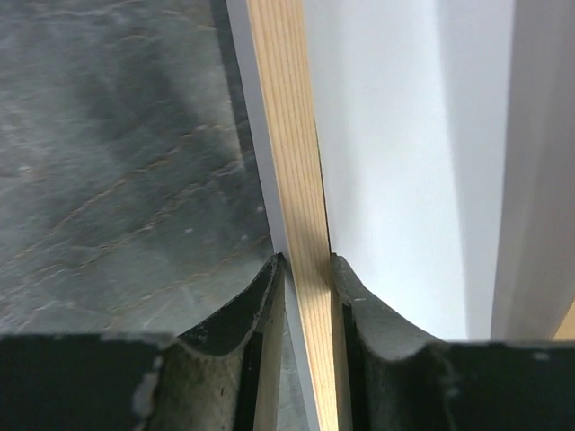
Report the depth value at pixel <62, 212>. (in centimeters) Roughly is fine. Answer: About 12cm
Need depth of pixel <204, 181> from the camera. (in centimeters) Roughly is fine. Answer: About 13cm
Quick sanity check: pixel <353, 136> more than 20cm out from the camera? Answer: No
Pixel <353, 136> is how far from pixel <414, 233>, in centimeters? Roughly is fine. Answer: About 6cm
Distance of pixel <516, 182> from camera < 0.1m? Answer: No
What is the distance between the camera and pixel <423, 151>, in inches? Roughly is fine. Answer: About 6in
